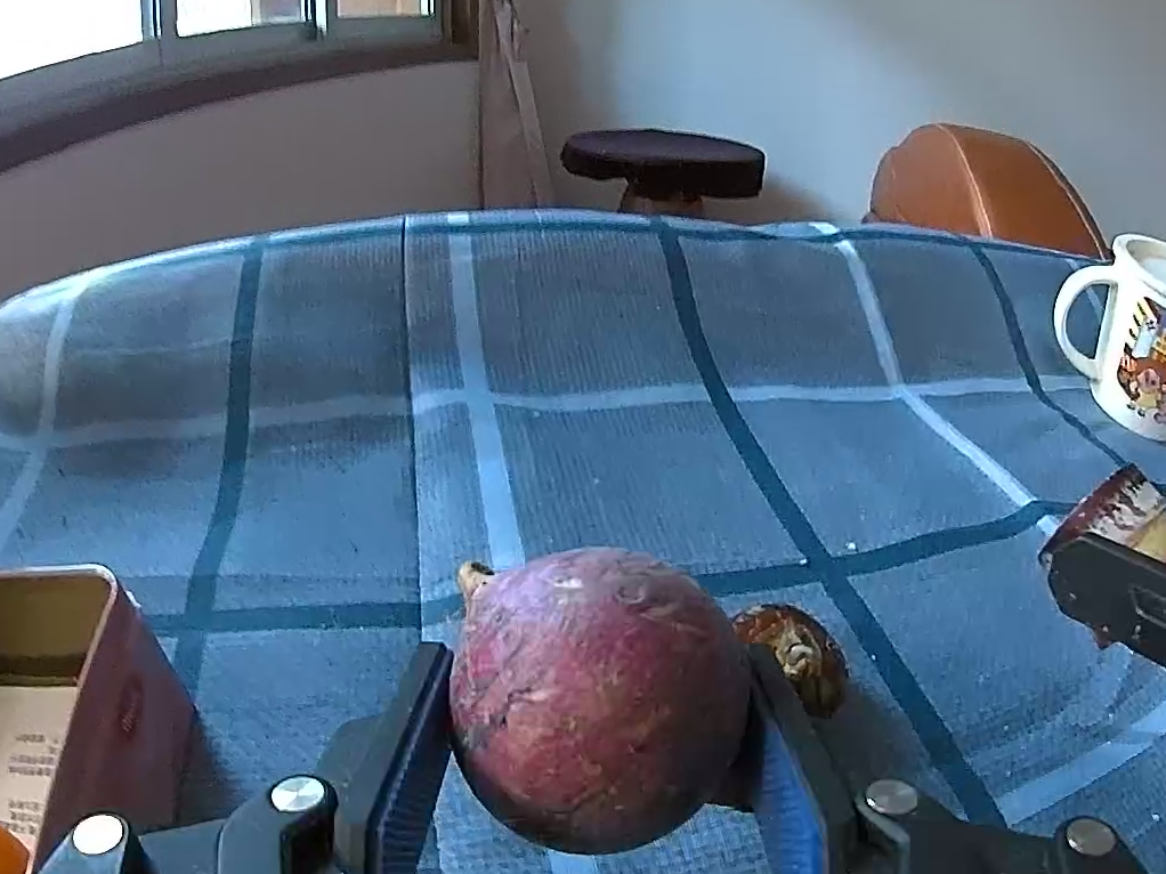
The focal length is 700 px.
Q: From this photo, how wide is the round dark red fruit?
A: 4.2 cm
